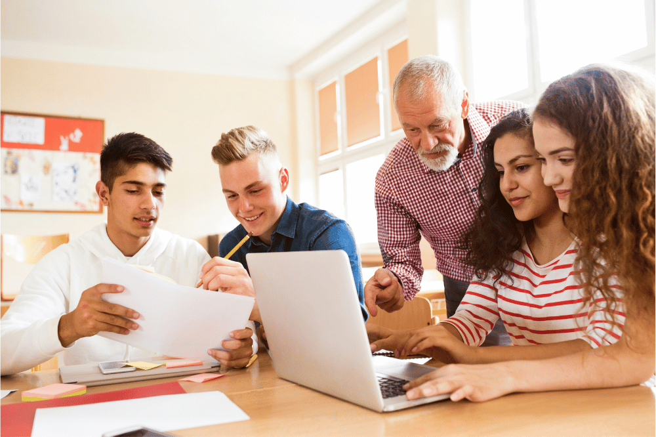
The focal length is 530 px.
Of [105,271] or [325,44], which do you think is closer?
[105,271]

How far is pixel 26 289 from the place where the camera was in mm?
1516

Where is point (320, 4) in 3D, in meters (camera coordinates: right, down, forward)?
(-0.06, -1.74, 4.30)

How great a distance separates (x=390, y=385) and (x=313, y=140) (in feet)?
16.7

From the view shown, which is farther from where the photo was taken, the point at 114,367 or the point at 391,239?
the point at 391,239

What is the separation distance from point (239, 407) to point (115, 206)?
1084mm

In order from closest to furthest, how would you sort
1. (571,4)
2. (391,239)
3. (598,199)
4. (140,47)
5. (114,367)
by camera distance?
(598,199)
(114,367)
(391,239)
(571,4)
(140,47)

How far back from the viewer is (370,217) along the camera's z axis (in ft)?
16.8

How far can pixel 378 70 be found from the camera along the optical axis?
489 cm

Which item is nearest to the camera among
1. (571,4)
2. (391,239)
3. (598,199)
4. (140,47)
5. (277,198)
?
(598,199)

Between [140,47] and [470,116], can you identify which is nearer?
[470,116]

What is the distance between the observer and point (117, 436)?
28.3 inches

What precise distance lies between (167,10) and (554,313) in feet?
13.3

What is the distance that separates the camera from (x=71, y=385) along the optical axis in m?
1.01

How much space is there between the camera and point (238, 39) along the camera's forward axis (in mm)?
4934

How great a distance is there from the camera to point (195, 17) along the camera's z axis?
14.5ft

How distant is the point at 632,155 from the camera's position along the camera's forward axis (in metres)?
0.97

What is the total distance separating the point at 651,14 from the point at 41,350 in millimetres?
2883

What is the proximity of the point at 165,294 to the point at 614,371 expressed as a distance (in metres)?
0.81

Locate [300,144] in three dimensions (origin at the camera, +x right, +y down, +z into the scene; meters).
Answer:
(-0.31, -0.82, 5.82)

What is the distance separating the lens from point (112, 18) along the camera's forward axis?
4367mm

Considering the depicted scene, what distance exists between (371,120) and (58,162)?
2.88 m

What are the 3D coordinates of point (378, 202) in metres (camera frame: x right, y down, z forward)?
(0.20, -0.06, 2.07)
